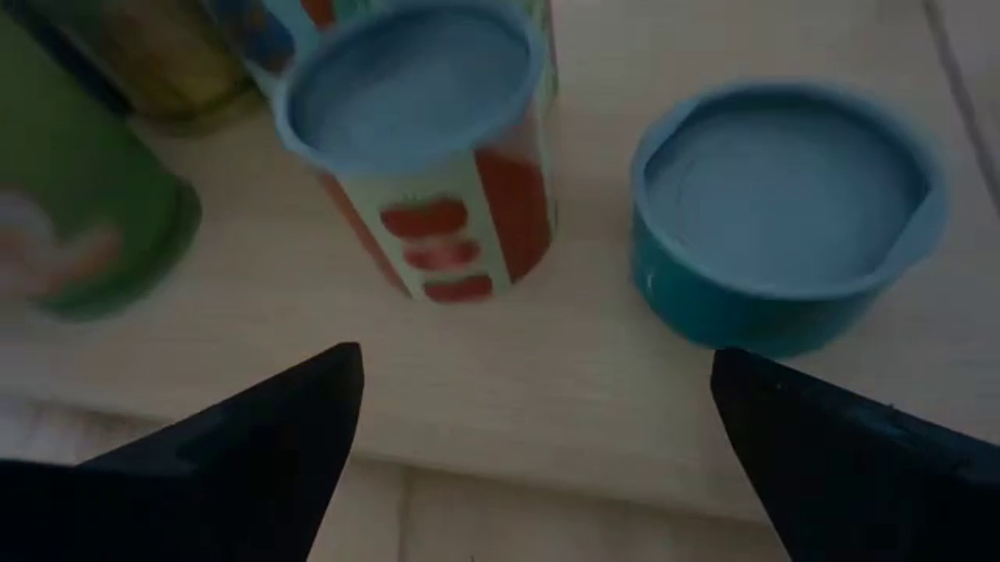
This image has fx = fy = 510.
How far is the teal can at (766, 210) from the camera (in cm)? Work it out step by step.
Actual size ≈ 7.3 cm
Edge pixels: (656, 312), (878, 109)
Size in pixels = √((878 - 656)² + (312 - 109)²) = 301 px
Distance from the camera = focal length · actual size / size in pixels = 510 · 7.3 / 301 = 12.4 cm
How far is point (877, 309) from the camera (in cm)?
12.7
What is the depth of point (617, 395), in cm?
12.8
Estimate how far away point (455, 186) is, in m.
0.109
